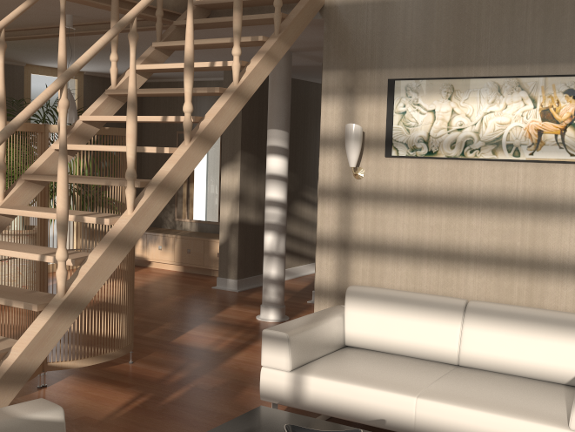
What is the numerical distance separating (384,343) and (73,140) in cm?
215

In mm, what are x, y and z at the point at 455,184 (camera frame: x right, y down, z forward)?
(1014, -192, 4672)

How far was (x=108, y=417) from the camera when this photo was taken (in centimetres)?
434

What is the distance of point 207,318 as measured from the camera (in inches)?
274

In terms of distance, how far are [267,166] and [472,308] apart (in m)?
3.06

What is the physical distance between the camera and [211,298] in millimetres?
7879

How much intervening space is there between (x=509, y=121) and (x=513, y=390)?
1568mm

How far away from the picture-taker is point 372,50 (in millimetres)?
4898

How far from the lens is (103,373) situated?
5178 mm

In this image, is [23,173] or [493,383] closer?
[493,383]

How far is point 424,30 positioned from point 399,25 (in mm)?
166

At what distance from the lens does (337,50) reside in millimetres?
5028

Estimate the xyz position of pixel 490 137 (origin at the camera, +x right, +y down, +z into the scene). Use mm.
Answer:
(1187, -462, 4531)

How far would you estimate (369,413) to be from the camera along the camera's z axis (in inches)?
150

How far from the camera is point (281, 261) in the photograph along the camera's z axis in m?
6.91

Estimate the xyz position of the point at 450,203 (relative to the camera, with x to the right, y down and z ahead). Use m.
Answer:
(0.99, -0.08, 4.69)

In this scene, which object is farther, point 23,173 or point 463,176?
point 463,176

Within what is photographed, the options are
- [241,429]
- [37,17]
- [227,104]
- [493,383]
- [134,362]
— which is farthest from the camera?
[37,17]

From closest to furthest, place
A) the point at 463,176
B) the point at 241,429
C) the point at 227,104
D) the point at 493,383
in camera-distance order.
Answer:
the point at 241,429, the point at 493,383, the point at 227,104, the point at 463,176

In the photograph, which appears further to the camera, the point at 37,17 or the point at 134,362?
the point at 37,17

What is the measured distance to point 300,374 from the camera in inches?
158

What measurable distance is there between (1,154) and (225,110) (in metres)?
1.22

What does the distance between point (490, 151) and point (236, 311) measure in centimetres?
347
